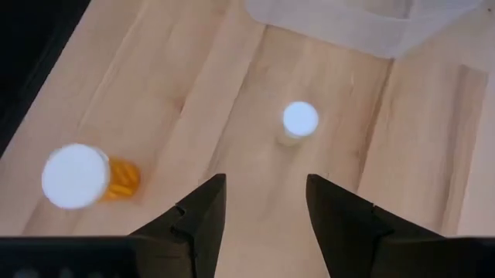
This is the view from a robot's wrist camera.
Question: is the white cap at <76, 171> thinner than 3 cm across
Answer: No.

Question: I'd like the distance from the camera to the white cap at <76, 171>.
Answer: 17.6 cm.

